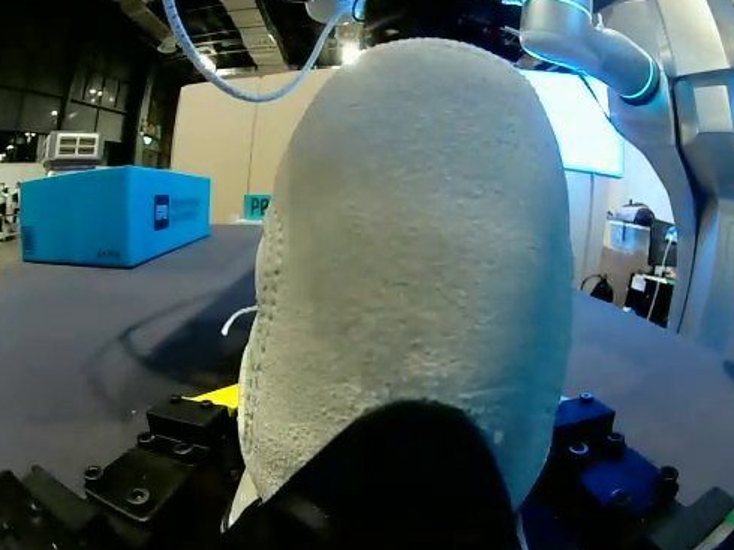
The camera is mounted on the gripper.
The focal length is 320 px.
Query: Of the shoe located at (415,285) and the point at (173,107), which one is farther from the camera? Return JSON.
Result: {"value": "point at (173,107)"}
Query: how far is it the point at (481,298) to the shoe located at (415,285)
In mm, please. Return JSON.
Result: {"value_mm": 10}
Query: Estimate the camera's range to the point at (253,186). In mm, please. Return JSON.
Result: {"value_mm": 2286}
